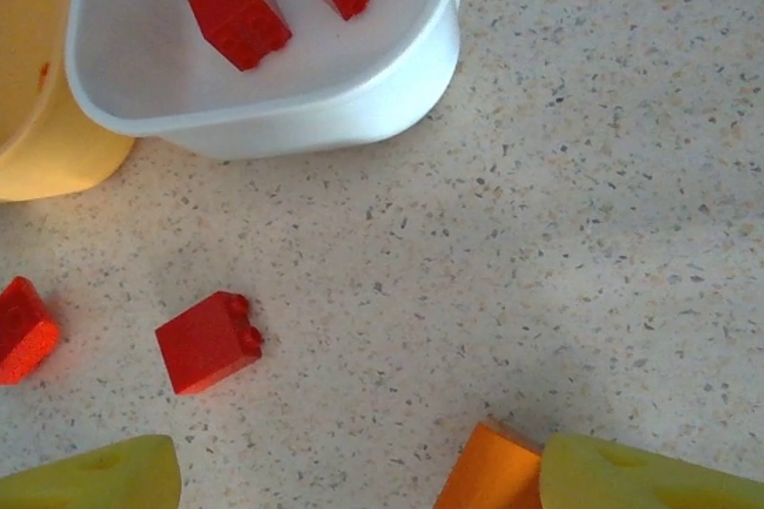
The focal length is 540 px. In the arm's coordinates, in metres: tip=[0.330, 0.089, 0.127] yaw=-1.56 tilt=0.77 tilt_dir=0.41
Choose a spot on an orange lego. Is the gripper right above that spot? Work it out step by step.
Orange lego: pixel (494, 487)
Where the gripper would land: (469, 424)
Offset right in the image: about 0.011 m
Offset up in the image: about -0.017 m
Image right, in the arm's axes = (cos(yaw), sin(yaw)) = (cos(-1.56), sin(-1.56)) = (0.011, -1.000)
Image up, in the arm's axes = (-sin(yaw), cos(yaw)) = (1.000, 0.011)
Move = offset right * image right + offset up * image up = 0.011 * (0.011, -1.000) + (-0.017) * (1.000, 0.011) = (-0.017, -0.011) m
Goal = tip + move = (0.330, 0.089) + (-0.017, -0.011) = (0.313, 0.078) m
Length of the move = sqrt((-0.017)^2 + (-0.011)^2) = 0.02025 m
Lined up (within 0.02 m)? 0.02025 >= 0.02, so no
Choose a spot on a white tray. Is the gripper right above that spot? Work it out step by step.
White tray: pixel (322, 98)
Where the gripper would land: (469, 424)
Offset right in the image: about -0.029 m
Offset up in the image: about 0.102 m
Image right, in the arm's axes = (cos(yaw), sin(yaw)) = (cos(-1.56), sin(-1.56)) = (0.011, -1.000)
Image up, in the arm's axes = (-sin(yaw), cos(yaw)) = (1.000, 0.011)
Move = offset right * image right + offset up * image up = -0.029 * (0.011, -1.000) + 0.102 * (1.000, 0.011) = (0.102, 0.030) m
Goal = tip + move = (0.330, 0.089) + (0.102, 0.030) = (0.432, 0.119) m
Length of the move = sqrt(0.102^2 + 0.030^2) = 0.106 m
Lined up (within 0.02 m)? 0.106 >= 0.02, so no
